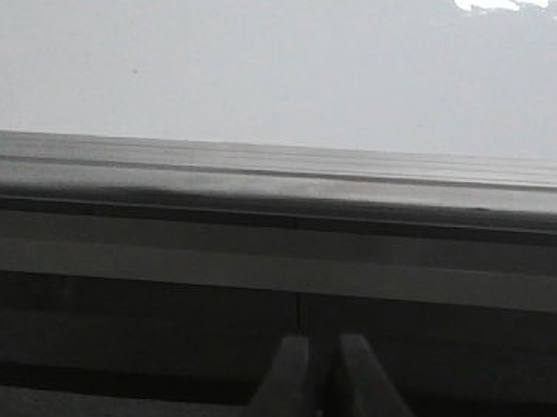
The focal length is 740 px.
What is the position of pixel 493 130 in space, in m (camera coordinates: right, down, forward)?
(0.070, -0.026, 0.240)

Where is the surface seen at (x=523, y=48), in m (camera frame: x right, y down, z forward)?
(0.081, -0.053, 0.241)

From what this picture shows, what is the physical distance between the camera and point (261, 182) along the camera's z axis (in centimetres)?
24.2

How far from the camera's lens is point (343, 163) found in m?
0.24

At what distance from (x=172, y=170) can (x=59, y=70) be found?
2.31 inches

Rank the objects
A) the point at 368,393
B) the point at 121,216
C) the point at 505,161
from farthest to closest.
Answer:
the point at 121,216 → the point at 505,161 → the point at 368,393

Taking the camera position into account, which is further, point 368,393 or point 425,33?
point 425,33

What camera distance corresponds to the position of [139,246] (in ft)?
0.89

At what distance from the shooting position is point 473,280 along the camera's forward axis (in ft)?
0.84

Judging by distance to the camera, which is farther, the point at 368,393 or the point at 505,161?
the point at 505,161

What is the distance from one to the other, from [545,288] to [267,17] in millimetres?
135

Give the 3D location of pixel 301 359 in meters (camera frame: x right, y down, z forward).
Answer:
(0.003, 0.021, 0.103)

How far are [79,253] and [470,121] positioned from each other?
15.0 centimetres

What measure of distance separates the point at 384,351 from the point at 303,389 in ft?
0.80

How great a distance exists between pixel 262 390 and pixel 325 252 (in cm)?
16.4

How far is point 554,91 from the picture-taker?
0.780ft

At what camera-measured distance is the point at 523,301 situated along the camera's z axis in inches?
10.29

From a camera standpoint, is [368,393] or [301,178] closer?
[368,393]

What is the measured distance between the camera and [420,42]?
0.25m

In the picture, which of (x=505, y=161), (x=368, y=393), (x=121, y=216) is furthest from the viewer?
(x=121, y=216)

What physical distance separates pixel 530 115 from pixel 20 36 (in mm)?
181

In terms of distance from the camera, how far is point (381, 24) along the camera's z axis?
0.821ft

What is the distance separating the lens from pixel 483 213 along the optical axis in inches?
9.00
